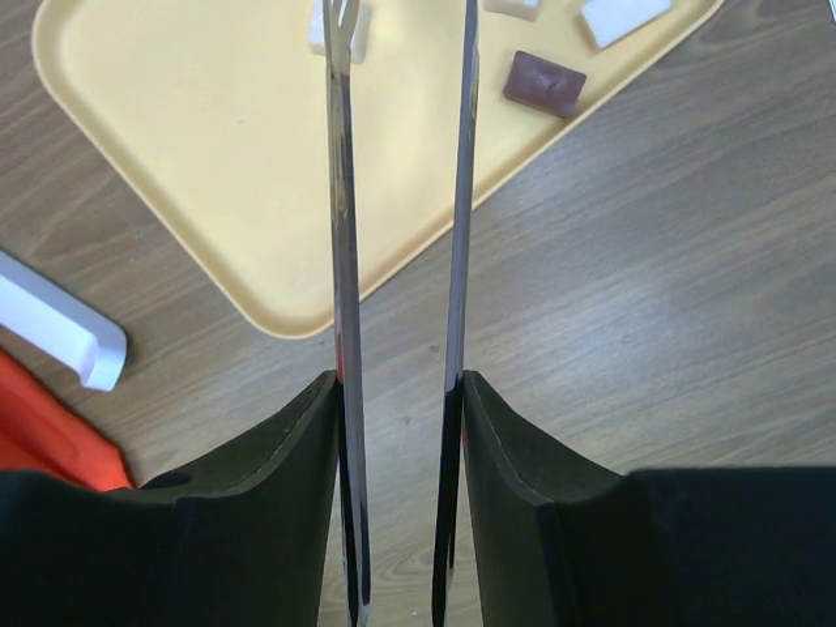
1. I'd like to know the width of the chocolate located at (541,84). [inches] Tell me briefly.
0.8 in, roughly.
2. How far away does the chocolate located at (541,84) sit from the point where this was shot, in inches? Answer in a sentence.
I'd estimate 9.5 in.
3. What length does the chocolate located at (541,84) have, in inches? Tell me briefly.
Roughly 1.3 in at its longest.
